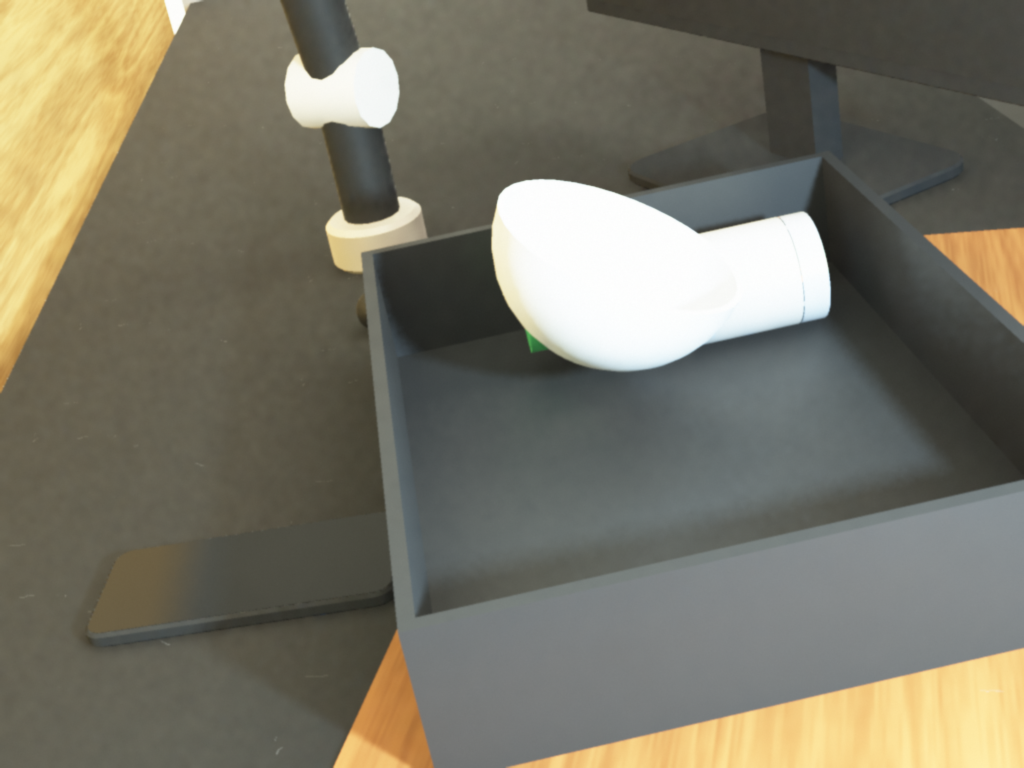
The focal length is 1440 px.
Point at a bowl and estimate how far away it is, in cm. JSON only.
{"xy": [614, 263], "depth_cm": 82.0}
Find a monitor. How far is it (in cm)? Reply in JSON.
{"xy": [808, 87], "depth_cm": 104.2}
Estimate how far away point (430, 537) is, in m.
0.73
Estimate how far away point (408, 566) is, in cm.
57.5
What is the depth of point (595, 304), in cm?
70.0
